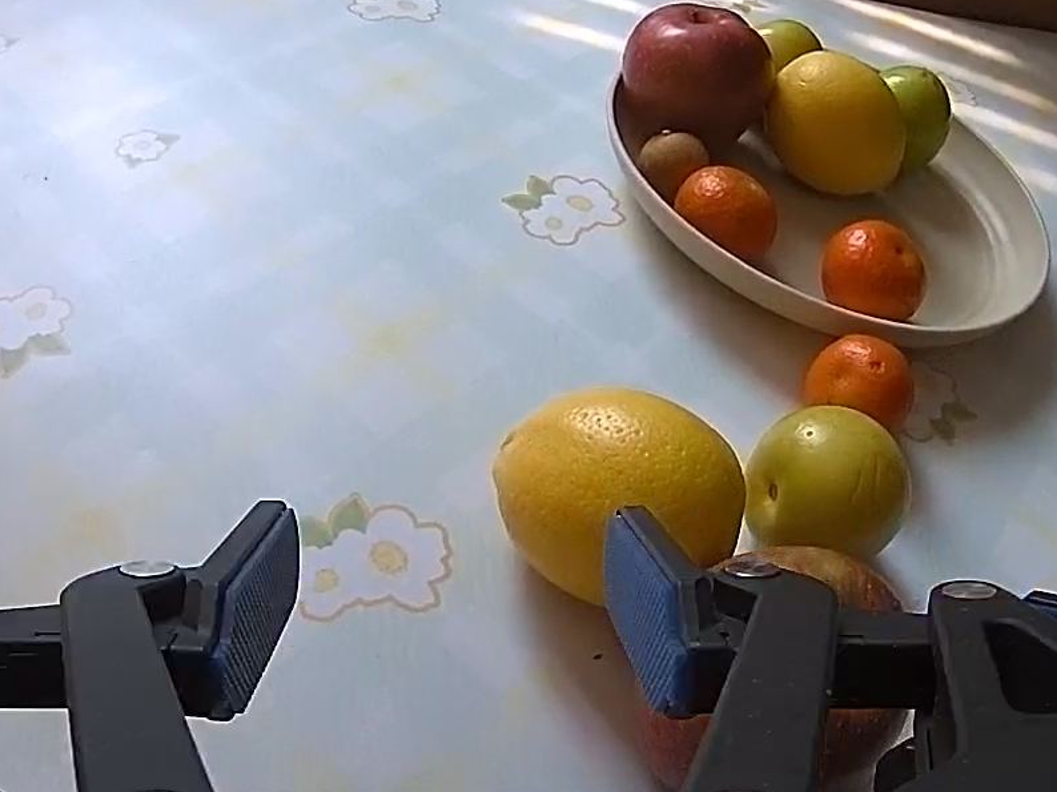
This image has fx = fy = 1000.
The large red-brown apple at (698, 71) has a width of 2.3 in.
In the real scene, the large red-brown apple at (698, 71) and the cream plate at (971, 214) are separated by 6.0 in, point to point.
